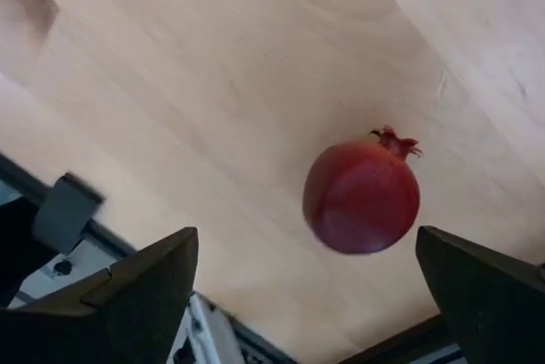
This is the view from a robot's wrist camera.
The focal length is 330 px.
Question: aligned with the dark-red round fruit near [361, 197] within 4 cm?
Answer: Yep.

